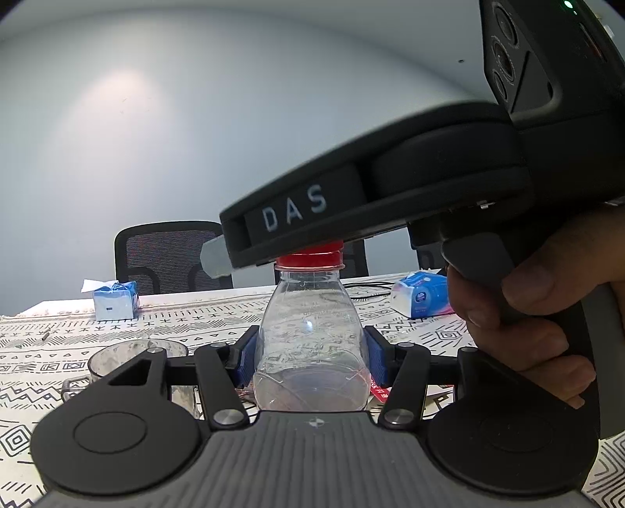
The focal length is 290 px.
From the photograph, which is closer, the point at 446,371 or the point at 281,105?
the point at 446,371

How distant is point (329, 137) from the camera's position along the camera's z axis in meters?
2.048

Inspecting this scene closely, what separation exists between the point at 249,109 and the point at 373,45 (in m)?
1.579

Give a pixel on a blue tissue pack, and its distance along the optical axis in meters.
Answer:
(422,295), 0.581 meters

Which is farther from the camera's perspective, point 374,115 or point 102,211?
point 374,115

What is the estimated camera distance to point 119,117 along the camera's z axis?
4.622ft

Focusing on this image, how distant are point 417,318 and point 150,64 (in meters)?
2.282

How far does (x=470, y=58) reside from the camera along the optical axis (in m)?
2.302

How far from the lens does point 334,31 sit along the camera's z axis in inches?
80.93

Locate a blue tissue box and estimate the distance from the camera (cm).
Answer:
(115, 299), 57.1 cm

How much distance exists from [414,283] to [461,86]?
3.561 meters

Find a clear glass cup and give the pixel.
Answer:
(115, 358)

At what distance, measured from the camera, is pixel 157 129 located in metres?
1.545

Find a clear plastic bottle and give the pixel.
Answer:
(313, 336)

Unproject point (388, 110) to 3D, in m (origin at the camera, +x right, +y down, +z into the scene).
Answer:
(0.645, -1.415, 2.274)

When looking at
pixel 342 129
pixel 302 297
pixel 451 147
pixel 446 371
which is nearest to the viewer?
pixel 451 147

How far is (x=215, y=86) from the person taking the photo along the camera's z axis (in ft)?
5.519

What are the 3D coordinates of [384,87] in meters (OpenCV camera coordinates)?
(0.630, -1.666, 2.262)

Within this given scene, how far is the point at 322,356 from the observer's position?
0.117 meters

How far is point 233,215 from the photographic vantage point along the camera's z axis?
87 millimetres

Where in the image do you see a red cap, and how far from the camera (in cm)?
(313, 256), 12.4 cm

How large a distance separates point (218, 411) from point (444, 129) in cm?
8.0
